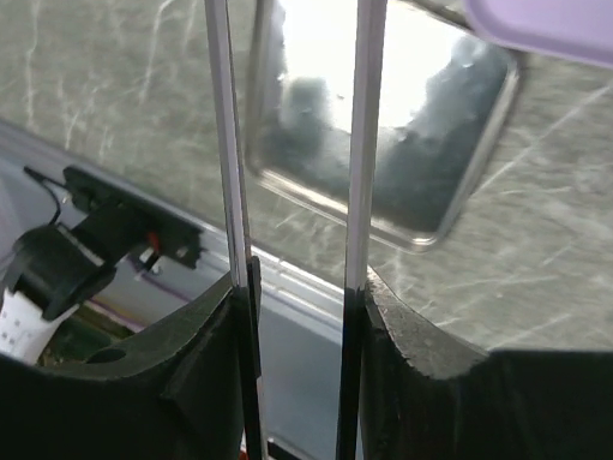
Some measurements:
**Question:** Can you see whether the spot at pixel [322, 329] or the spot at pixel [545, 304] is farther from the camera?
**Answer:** spot at pixel [322, 329]

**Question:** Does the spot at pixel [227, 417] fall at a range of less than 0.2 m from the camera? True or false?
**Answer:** true

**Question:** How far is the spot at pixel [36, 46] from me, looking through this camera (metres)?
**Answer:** 0.481

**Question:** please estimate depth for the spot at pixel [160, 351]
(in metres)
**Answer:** 0.079

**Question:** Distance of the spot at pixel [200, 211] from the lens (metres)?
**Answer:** 0.521

